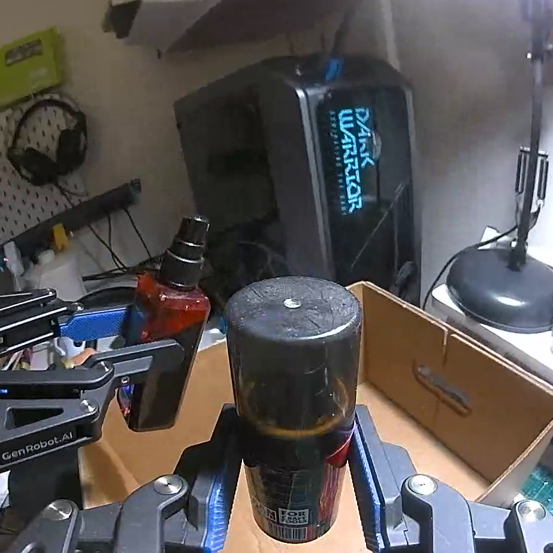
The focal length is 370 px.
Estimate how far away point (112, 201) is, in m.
0.770
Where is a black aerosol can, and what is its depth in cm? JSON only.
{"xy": [294, 392], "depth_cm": 8.0}
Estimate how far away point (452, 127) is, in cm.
44.2
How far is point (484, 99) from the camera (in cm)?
37.5
